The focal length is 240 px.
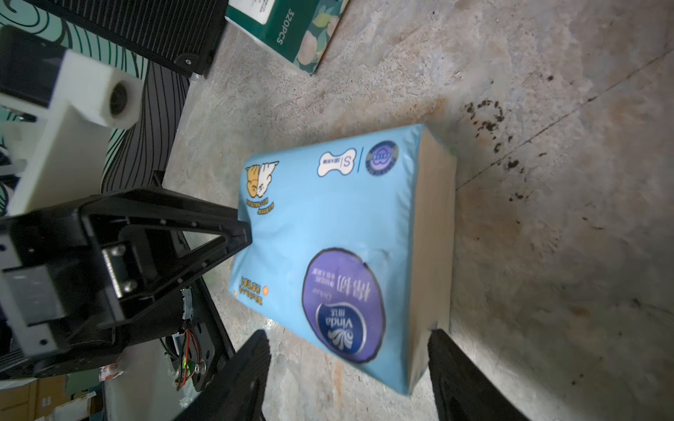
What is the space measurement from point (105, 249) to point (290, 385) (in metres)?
0.161

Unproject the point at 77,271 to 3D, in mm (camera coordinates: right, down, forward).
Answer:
(-141, 31, 125)

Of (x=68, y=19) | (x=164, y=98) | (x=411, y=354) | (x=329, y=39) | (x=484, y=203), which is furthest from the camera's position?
(x=164, y=98)

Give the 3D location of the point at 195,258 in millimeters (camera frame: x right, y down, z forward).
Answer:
(-97, 31, 155)

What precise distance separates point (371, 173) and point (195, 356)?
31.4 centimetres

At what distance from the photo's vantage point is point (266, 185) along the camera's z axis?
0.488 feet

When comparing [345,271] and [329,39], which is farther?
[329,39]

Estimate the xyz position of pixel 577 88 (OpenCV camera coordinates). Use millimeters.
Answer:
(107, -51, 108)

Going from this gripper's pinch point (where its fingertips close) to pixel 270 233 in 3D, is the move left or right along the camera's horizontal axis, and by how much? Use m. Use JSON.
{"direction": "left", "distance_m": 0.044}

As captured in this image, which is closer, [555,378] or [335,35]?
[555,378]

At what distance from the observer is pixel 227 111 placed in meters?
0.321

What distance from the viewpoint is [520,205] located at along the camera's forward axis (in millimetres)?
116

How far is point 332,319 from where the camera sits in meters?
0.102

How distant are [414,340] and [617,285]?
85mm

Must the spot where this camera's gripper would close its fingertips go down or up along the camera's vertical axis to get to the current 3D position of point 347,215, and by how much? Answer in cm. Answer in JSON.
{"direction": "up", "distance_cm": 4.8}

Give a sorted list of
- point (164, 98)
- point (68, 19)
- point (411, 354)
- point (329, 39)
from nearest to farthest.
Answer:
point (411, 354), point (329, 39), point (68, 19), point (164, 98)

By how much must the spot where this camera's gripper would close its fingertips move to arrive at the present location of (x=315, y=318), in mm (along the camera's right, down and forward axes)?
(-13, -3, 14)

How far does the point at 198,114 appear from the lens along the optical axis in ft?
1.261

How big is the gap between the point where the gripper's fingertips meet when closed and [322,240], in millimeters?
41

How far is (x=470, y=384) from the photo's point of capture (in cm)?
6.7

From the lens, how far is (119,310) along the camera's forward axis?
130mm

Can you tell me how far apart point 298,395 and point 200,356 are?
15.5 centimetres

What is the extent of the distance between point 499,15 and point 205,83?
1.312 feet

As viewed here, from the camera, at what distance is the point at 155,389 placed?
375 millimetres

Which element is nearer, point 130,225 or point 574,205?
point 574,205

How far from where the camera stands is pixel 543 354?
105mm

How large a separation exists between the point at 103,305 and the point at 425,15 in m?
0.254
